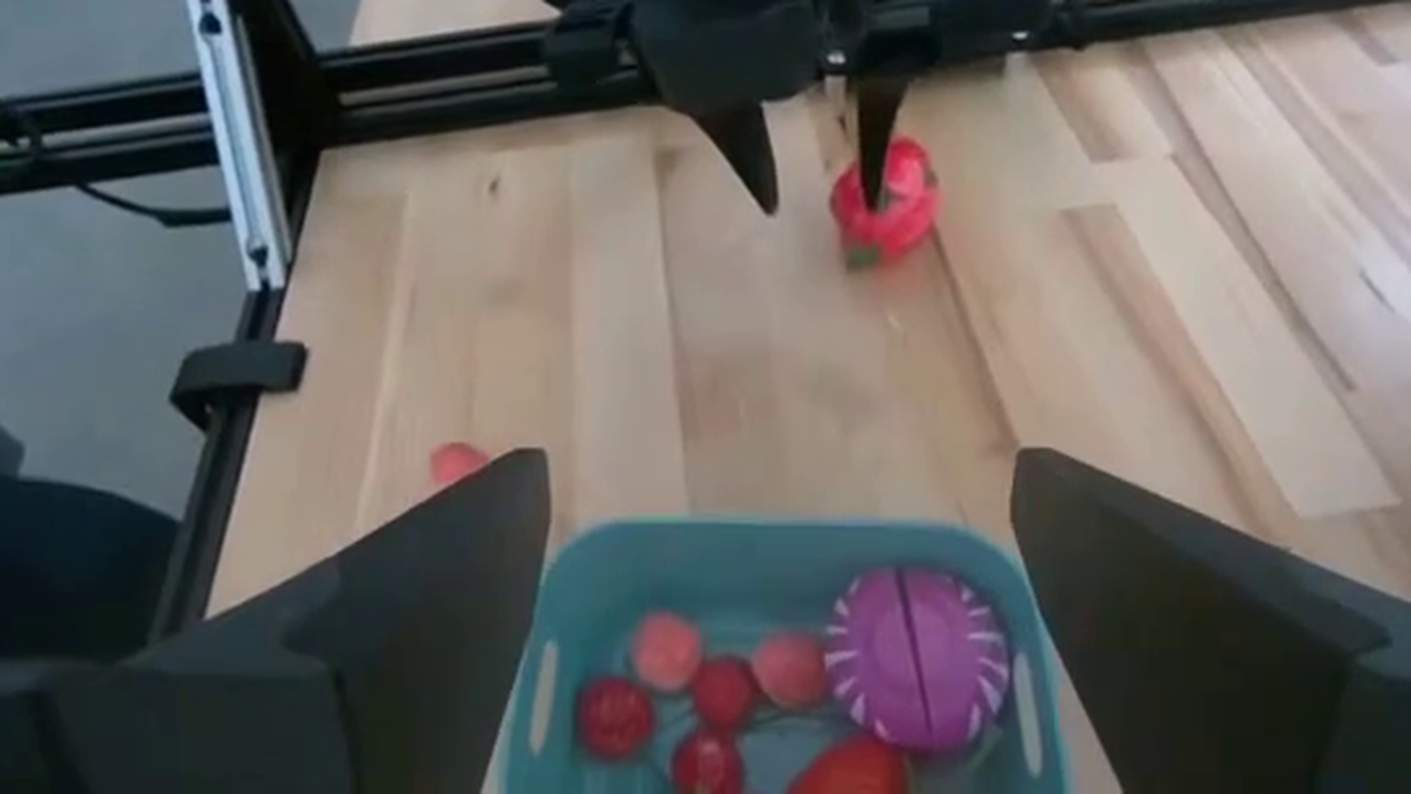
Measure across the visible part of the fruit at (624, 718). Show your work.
Actual span ≈ 2.6 cm
Edge pixels: (576, 718), (654, 718)
Span in the image = 654 - 576 = 78 px
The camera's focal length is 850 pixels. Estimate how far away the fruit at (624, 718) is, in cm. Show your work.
Depth = focal length × actual span / span in the image = 850 × 2.6 / 78 = 28.3 cm
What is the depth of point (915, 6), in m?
0.263
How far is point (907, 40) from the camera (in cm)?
26.9
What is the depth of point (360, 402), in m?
0.390
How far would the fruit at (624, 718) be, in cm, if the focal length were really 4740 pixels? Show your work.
Depth = focal length × actual span / span in the image = 4740 × 2.6 / 78 = 158.0 cm
